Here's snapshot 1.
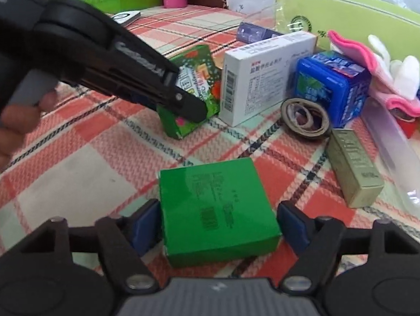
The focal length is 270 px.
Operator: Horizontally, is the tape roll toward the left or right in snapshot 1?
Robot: right
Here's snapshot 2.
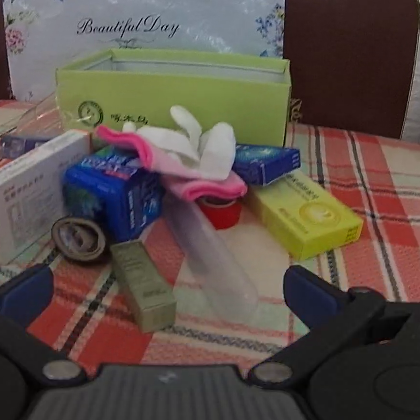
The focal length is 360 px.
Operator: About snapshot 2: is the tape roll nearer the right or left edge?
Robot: left
